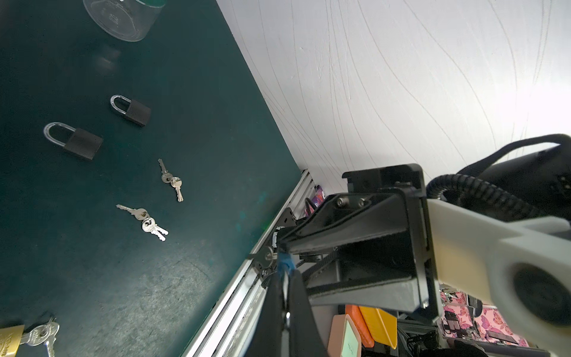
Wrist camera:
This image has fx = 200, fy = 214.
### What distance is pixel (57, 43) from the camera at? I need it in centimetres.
Looks like 26.7 cm.

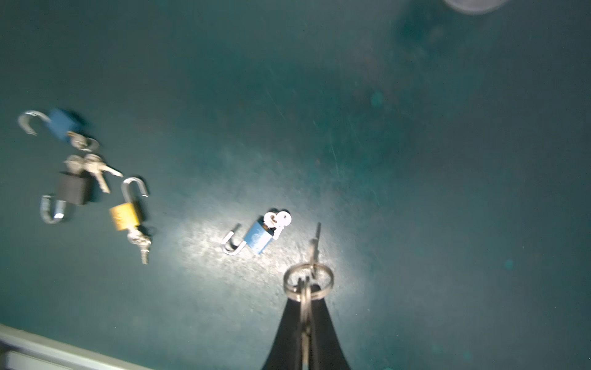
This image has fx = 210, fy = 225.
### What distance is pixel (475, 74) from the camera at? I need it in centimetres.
Looks like 20.5 cm.

